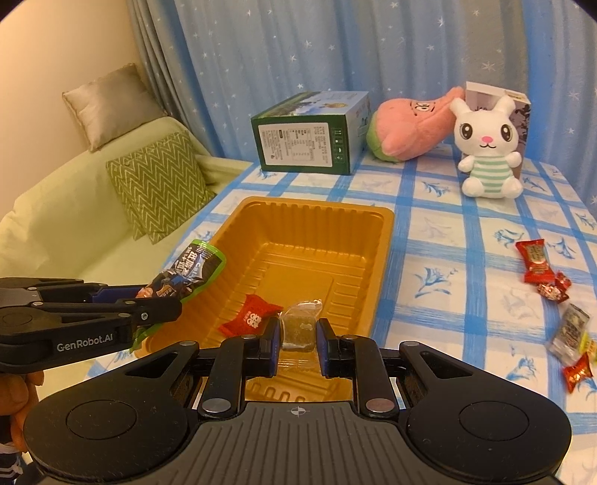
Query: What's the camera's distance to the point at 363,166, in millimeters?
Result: 554 millimeters
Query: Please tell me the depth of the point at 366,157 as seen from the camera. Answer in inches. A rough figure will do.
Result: 23 inches
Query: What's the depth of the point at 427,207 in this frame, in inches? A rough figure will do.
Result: 17 inches
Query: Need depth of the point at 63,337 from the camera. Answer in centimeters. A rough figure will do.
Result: 9 centimeters
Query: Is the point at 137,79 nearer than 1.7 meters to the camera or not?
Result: yes
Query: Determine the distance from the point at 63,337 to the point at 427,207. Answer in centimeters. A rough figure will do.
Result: 48 centimeters
